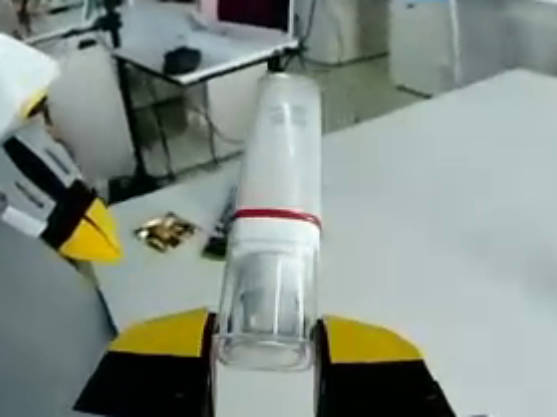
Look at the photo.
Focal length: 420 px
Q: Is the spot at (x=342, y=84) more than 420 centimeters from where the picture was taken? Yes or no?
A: No
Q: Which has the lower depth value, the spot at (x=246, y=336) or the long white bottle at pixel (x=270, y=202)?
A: That's the spot at (x=246, y=336).
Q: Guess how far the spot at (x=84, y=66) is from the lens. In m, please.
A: The camera is 1.550 meters from the spot at (x=84, y=66).
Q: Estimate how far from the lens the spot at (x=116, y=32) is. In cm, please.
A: That's 136.6 centimeters.
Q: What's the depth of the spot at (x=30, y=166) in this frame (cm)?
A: I'd say 26.0 centimeters.
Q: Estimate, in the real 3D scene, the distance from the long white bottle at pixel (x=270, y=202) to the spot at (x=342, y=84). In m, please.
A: Looks like 3.343 meters.
